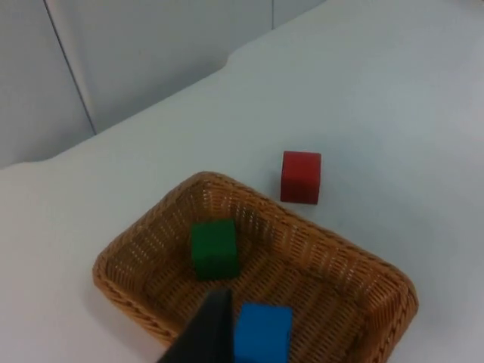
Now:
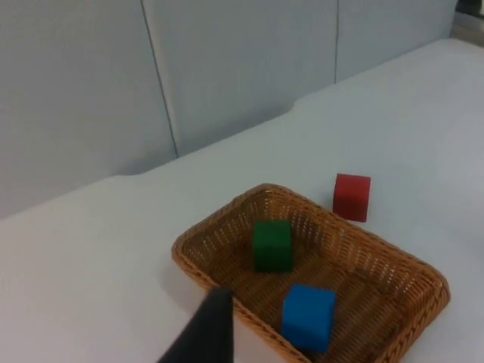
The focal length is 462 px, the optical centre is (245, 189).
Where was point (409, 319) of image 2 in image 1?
[374, 331]
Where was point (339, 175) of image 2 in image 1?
[286, 152]
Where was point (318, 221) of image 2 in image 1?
[265, 215]
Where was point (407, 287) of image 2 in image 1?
[369, 289]
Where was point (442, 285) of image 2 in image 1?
[408, 290]
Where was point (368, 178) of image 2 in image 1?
[318, 155]
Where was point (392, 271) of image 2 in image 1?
[352, 271]
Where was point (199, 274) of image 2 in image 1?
[129, 303]
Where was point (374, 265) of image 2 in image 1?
[331, 264]
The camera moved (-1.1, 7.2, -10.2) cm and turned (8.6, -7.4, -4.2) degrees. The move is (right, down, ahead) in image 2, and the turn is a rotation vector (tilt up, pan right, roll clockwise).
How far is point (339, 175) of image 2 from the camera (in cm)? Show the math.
In image 1: (286, 152)
Lens distortion: small
Without the rotation = (286, 152) rotated by (-8.6, 7.4, 4.2) degrees = (347, 227)
Shift in y = 227 − 175 = 52 px
Pixels from centre = 227 − 189 = 38 px
Depth = (focal length × move down − pixels from centre × move ahead) / shift = (462 × 7.2 − 38 × (-10.2)) / 52 = (3326.4 − (-387.6)) / 52 = 3714 / 52 = 71.4 cm
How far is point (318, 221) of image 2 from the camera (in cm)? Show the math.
In image 1: (265, 215)
Lens distortion: small
Without the rotation = (265, 215) rotated by (-8.6, 7.4, 4.2) degrees = (322, 290)
Shift in y = 290 − 221 = 69 px
Pixels from centre = 290 − 189 = 101 px
Depth = (focal length × move down − pixels from centre × move ahead) / shift = (462 × 7.2 − 101 × (-10.2)) / 69 = (3326.4 − (-1030.2)) / 69 = 4356.6 / 69 = 63.1 cm
